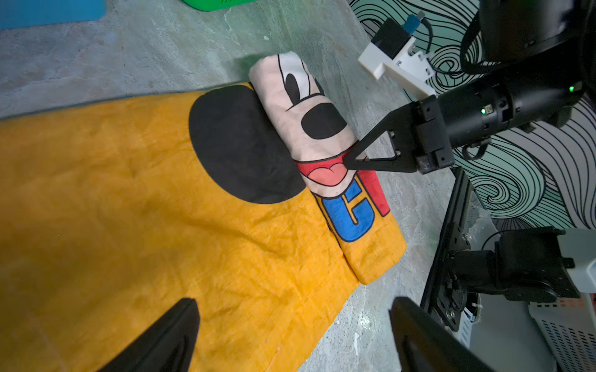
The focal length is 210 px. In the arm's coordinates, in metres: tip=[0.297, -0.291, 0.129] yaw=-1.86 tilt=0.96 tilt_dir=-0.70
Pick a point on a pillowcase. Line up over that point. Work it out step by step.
Pillowcase: pixel (129, 192)
Spot straight below the gripper: (231, 290)
Error right in the image: about -0.092 m
Error up in the image: about 0.071 m
Image right, in the arm's axes = (cos(yaw), sin(yaw)) = (cos(-1.86), sin(-1.86)) = (-0.285, -0.958)
Image up, in the arm's axes = (-sin(yaw), cos(yaw)) = (0.958, -0.285)
Move = error right * image right + error up * image up = -0.092 * (-0.285, -0.958) + 0.071 * (0.958, -0.285) = (0.094, 0.068) m
New position = tip + move = (0.297, -0.291) + (0.094, 0.068) = (0.391, -0.223) m
Distance to move = sqrt(0.094^2 + 0.068^2) = 0.116 m
Already lined up (within 0.02 m)? 0.116 >= 0.02, so no
